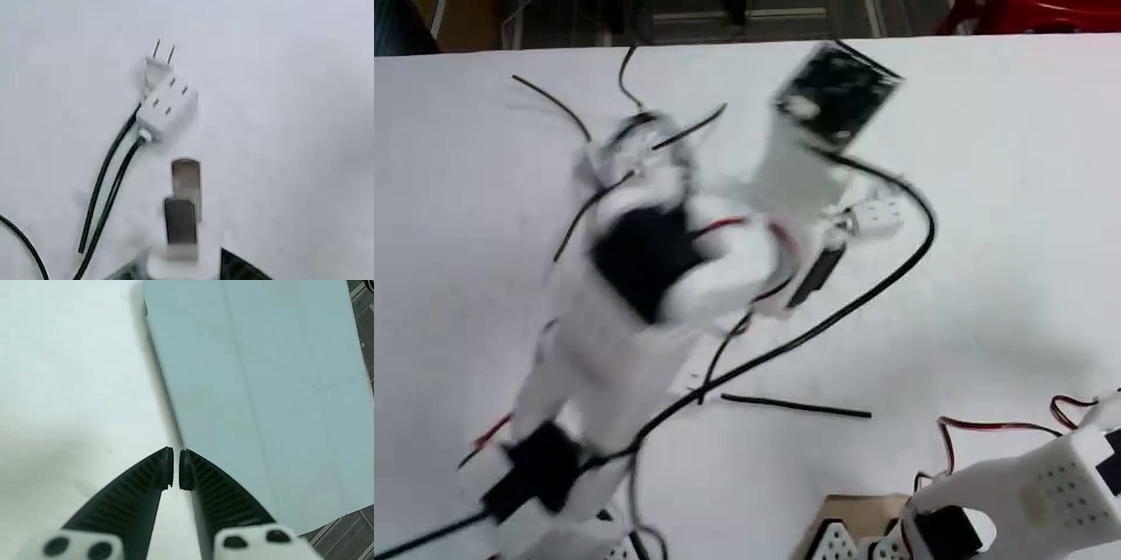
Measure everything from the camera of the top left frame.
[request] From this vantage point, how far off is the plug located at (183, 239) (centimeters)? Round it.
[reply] ~11 cm
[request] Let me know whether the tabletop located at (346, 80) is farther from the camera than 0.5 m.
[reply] no
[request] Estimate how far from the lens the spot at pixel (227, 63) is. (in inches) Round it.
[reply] ~15 in
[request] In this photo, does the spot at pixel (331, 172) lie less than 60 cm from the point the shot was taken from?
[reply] yes
